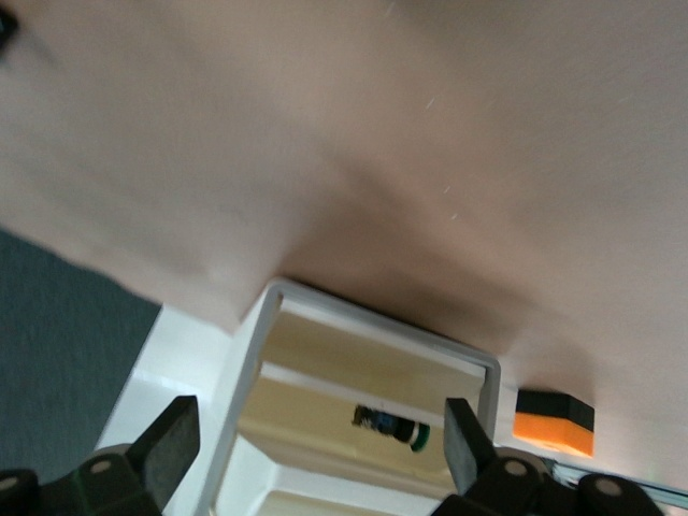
So how far away from us is the cabinet at (x=257, y=355) in this picture? In cm, please. Tell me briefly.
Depth: 38.6 centimeters.
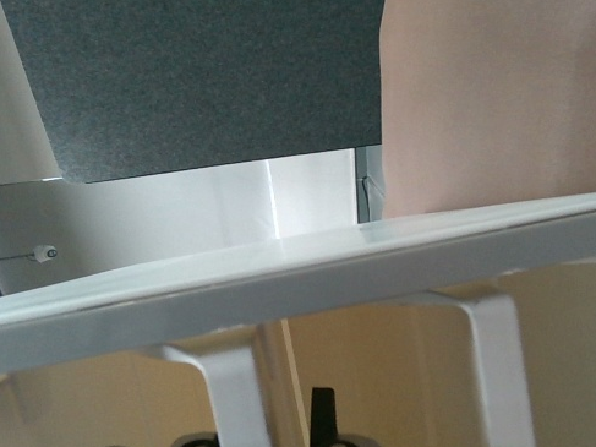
So how far away from us is the white handle bar at (x=244, y=443) in this picture? In cm, please. Tell me briefly.
Depth: 11.1 centimeters.
